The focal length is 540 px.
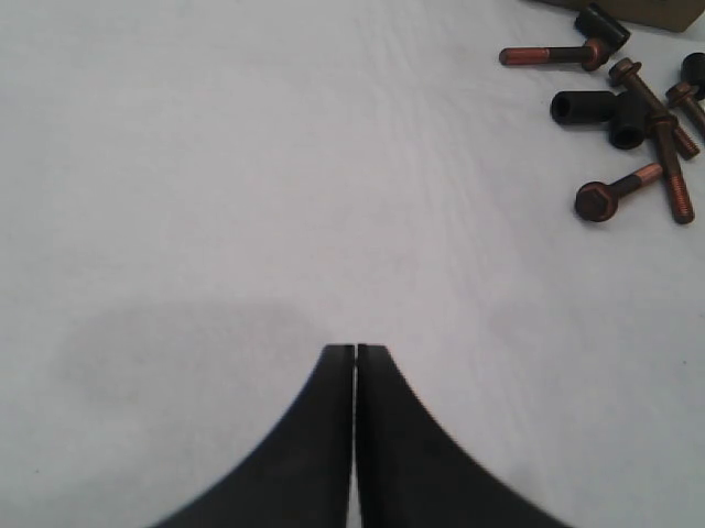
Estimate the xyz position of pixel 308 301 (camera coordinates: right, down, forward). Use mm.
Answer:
(-17, 24, 209)

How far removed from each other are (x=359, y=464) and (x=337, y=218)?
138 millimetres

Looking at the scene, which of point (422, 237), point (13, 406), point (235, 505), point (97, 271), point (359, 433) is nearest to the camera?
point (235, 505)

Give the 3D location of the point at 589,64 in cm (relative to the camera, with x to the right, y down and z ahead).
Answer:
(15.0, -11.2, 34.8)

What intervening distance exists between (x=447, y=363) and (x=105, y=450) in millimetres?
121

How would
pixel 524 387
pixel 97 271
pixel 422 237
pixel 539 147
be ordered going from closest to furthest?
pixel 97 271 → pixel 524 387 → pixel 422 237 → pixel 539 147

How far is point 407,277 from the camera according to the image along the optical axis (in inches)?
8.95

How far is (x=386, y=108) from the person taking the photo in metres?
0.281

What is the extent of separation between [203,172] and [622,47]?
0.310 metres

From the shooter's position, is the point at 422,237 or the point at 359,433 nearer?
the point at 359,433

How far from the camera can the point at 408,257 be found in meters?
0.233

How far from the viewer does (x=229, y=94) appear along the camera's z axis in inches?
10.12

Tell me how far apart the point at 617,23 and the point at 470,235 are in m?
0.218

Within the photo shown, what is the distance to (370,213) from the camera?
241 mm

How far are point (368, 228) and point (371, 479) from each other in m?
0.158

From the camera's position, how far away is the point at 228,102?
25.4cm

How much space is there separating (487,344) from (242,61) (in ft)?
0.585

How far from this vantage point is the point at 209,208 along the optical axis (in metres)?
0.220

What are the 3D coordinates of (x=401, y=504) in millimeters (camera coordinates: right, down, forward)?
(5, 30, 63)

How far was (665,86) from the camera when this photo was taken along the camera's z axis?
1.207 feet

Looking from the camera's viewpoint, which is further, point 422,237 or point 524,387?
point 422,237

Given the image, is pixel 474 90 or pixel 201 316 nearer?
pixel 201 316

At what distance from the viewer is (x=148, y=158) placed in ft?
0.738
